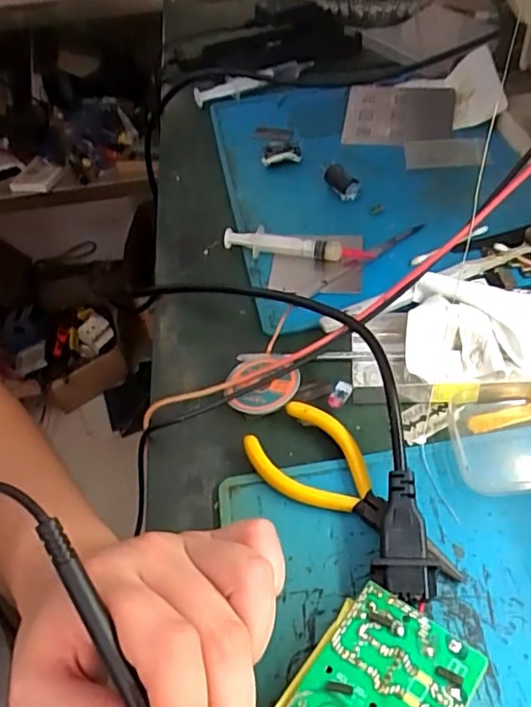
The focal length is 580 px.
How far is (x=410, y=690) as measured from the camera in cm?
21.2

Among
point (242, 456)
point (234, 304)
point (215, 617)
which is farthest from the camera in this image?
point (234, 304)

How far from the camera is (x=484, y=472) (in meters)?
0.30

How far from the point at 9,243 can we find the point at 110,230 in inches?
12.74

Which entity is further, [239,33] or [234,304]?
[239,33]

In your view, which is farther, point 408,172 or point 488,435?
point 408,172

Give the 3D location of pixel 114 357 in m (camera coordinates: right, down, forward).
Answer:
(-0.350, 0.013, 1.376)

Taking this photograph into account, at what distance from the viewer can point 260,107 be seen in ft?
2.00

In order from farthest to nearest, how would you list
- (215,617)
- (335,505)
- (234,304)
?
(234,304) > (335,505) > (215,617)

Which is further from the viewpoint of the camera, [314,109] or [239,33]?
[239,33]

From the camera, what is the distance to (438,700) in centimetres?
20.8

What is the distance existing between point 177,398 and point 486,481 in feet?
0.60

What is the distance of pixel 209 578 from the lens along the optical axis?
20.5cm

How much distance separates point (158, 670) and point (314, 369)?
22.5 cm

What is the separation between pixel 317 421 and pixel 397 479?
6.8 cm

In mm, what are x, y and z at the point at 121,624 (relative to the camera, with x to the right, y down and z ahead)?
(-46, 87, 181)

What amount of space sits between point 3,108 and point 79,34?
0.690 feet

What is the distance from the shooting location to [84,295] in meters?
1.59

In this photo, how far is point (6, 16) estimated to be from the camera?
0.83m

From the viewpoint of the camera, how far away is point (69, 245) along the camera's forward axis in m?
1.63

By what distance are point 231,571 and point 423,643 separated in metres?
0.09

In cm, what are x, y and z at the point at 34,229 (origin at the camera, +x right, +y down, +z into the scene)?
(-61.4, -32.7, 162.4)

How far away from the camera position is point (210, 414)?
342mm
